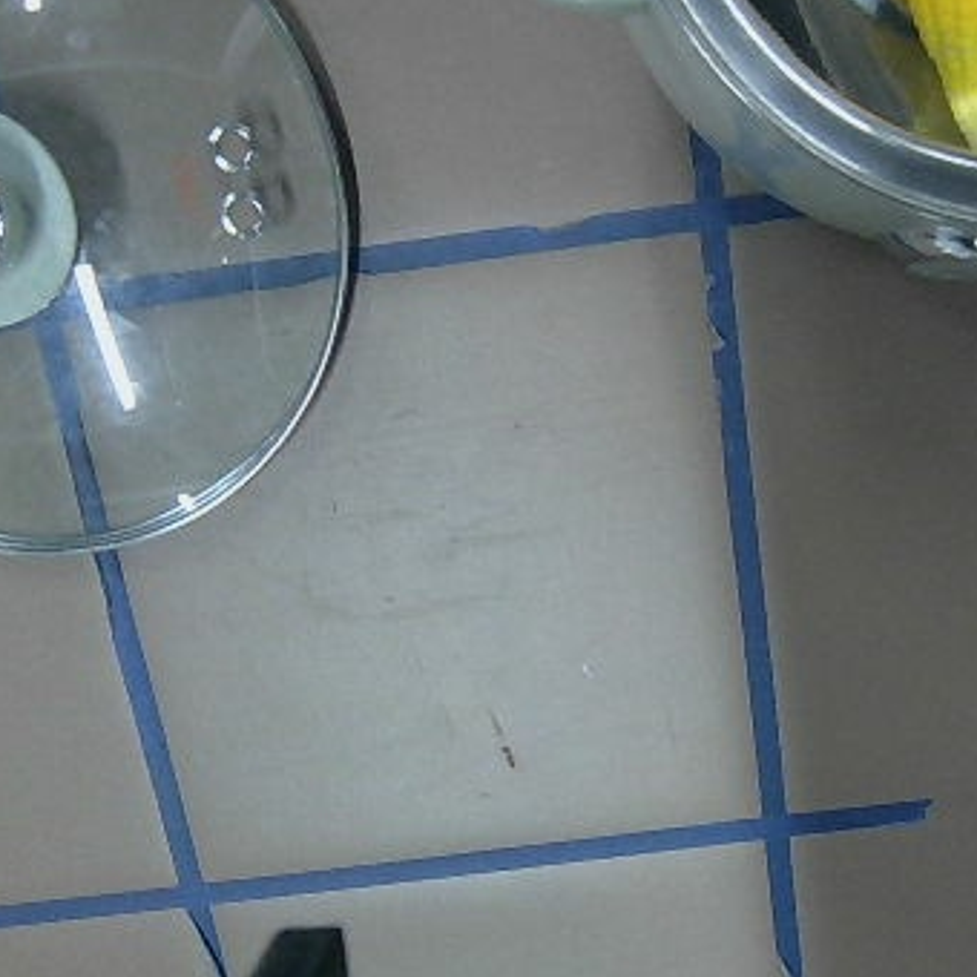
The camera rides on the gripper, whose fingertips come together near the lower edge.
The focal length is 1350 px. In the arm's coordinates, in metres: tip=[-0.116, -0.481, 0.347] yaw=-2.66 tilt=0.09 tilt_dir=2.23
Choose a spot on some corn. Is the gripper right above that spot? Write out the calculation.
Corn: pixel (972, 18)
Spot straight below the gripper: (690, 461)
Error right in the image ≈ 0.078 m
Error up in the image ≈ 0.138 m
Image right, in the arm's axes = (cos(yaw), sin(yaw)) = (cos(-2.66), sin(-2.66)) = (-0.886, -0.463)
Image up, in the arm's axes = (-sin(yaw), cos(yaw)) = (0.463, -0.886)
Move = error right × image right + error up × image up = 0.078 × (-0.886, -0.463) + 0.138 × (0.463, -0.886) = (-0.005, -0.158) m
Goal = tip + move = (-0.116, -0.481) + (-0.005, -0.158) = (-0.121, -0.639) m
Distance to move = √((-0.005)² + (-0.158)²) = 0.158 m
Lined up (within 0.02 m)? 0.158 ≥ 0.02, so no
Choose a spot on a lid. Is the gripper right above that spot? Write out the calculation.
Lid: pixel (27, 374)
Spot straight below the gripper: (690, 461)
Error right in the image ≈ -0.240 m
Error up in the image ≈ 0.037 m
Image right, in the arm's axes = (cos(yaw), sin(yaw)) = (cos(-2.66), sin(-2.66)) = (-0.886, -0.463)
Image up, in the arm's axes = (-sin(yaw), cos(yaw)) = (0.463, -0.886)
Move = error right × image right + error up × image up = -0.240 × (-0.886, -0.463) + 0.037 × (0.463, -0.886) = (0.230, 0.078) m
Goal = tip + move = (-0.116, -0.481) + (0.230, 0.078) = (0.114, -0.403) m
Distance to move = √(0.230² + 0.078²) = 0.243 m
Lined up (within 0.02 m)? 0.243 ≥ 0.02, so no
